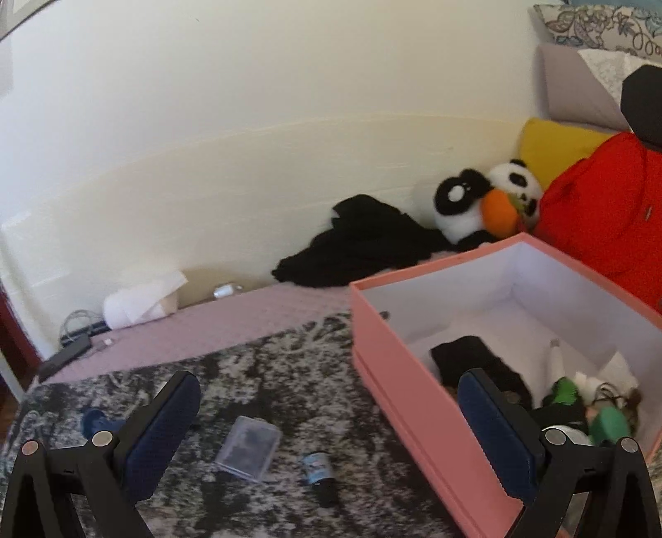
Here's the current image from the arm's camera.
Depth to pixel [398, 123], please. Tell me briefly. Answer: Roughly 574 mm.
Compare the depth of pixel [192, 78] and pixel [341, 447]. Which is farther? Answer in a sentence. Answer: The farther one is pixel [192, 78].
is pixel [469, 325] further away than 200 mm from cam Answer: yes
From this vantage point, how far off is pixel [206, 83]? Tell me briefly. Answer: 432 mm, roughly.
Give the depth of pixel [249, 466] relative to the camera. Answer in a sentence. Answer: I'd say 248 mm.
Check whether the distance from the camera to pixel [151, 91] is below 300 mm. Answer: no
